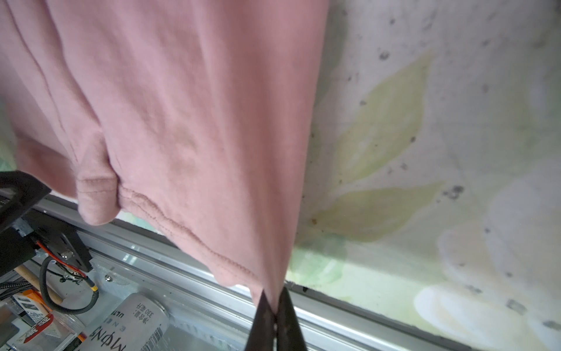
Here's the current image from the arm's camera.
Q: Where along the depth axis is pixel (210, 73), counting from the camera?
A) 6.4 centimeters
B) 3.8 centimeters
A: A
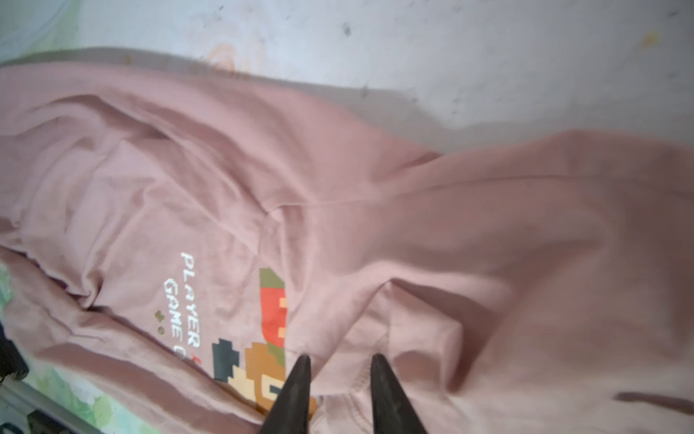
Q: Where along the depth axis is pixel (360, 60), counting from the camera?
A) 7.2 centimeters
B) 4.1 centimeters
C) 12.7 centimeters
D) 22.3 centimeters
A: C
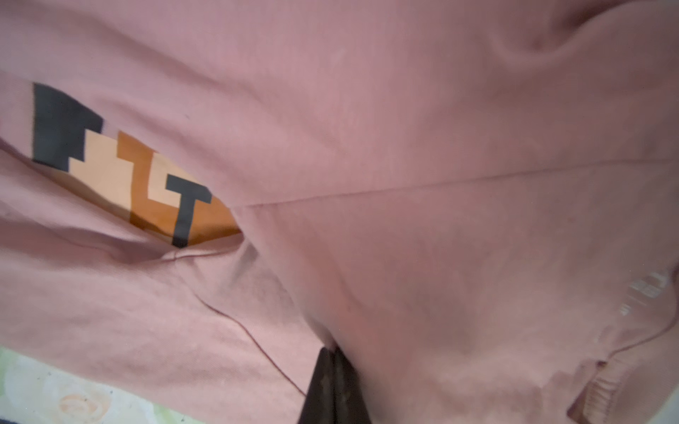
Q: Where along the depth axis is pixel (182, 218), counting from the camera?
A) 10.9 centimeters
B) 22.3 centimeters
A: A
